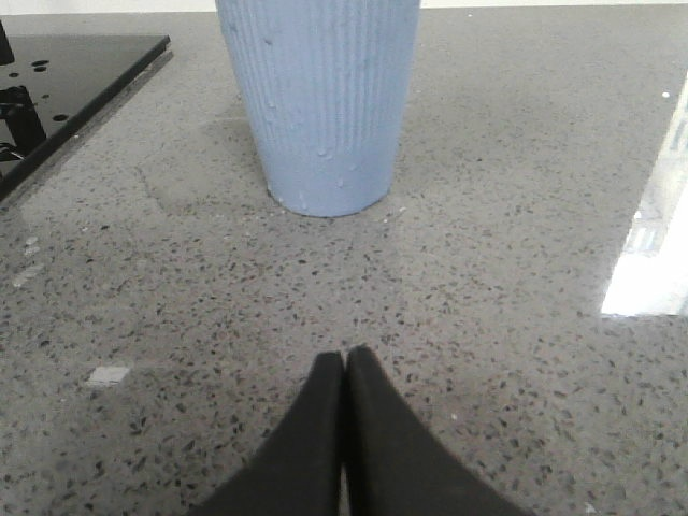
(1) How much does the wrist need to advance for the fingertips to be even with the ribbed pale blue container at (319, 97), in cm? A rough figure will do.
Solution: 9
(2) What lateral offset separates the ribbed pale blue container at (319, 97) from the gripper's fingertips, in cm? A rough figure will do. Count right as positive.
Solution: -1
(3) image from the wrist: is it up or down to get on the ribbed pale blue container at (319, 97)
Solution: up
